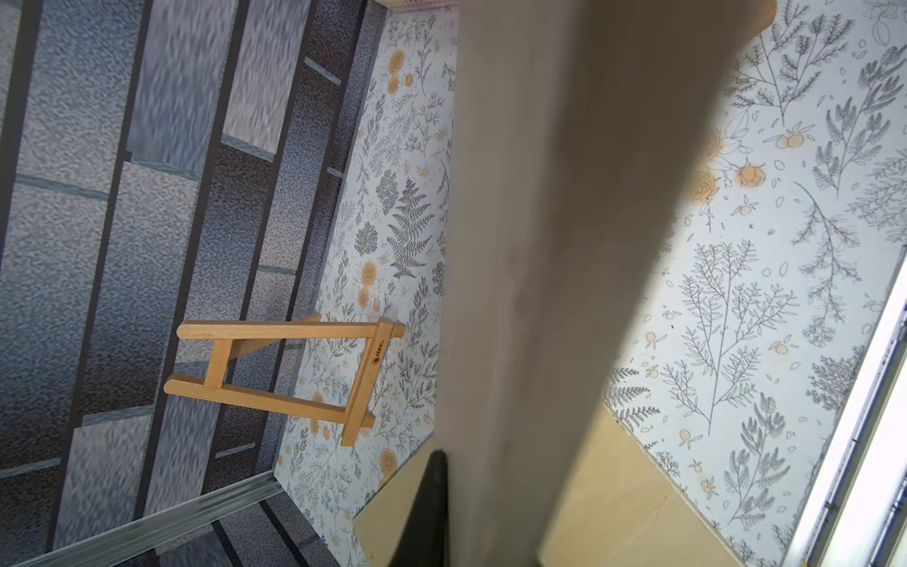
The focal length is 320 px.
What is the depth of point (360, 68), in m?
0.639
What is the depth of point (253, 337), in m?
0.399
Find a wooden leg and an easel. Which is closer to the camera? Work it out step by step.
Wooden leg: pixel (376, 347), depth: about 45.9 cm
Easel: pixel (241, 337), depth: about 39.2 cm
Compare the depths: 39.2 < 45.9
Closer to the camera: easel
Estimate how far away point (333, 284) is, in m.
0.621
